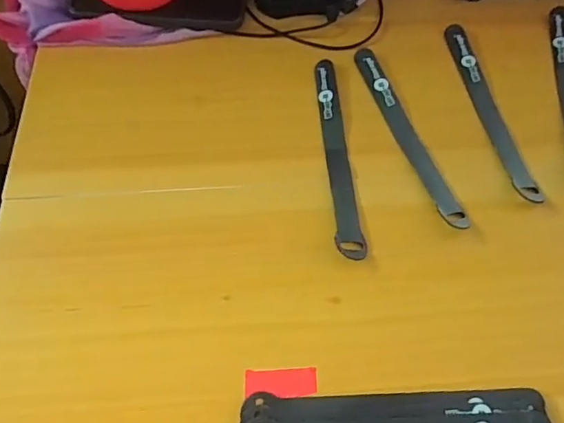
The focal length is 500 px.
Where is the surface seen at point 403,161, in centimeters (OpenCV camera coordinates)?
(10.3, -4.2, 41.4)

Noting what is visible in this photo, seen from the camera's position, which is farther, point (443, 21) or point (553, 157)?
point (443, 21)

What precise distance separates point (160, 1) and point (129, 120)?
0.129 meters

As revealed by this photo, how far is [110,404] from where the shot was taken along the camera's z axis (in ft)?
1.175

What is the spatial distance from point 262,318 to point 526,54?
0.348 metres

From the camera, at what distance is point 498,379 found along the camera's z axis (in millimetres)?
336

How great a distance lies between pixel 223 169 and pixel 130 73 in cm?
13.5

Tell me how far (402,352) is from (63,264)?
0.845ft

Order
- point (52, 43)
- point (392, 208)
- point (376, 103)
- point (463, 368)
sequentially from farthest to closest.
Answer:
point (52, 43), point (376, 103), point (392, 208), point (463, 368)

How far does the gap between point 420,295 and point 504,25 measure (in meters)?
0.293

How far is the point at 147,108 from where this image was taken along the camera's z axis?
1.487 ft

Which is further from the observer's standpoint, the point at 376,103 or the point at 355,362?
the point at 376,103

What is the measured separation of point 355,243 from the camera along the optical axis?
37.8 centimetres

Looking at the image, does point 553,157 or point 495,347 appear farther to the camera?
point 553,157

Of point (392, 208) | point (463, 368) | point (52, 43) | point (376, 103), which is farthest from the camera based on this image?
point (52, 43)

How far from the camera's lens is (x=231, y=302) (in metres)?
0.379

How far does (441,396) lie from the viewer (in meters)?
0.334

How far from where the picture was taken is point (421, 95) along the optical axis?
447 mm

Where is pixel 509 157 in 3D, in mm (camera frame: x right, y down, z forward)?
(193, -46, 411)

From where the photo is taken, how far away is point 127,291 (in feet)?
1.277

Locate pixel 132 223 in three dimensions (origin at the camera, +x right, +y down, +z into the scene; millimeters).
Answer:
(-117, 10, 409)

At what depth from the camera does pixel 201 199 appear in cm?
41.7

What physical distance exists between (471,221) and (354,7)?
0.808 ft
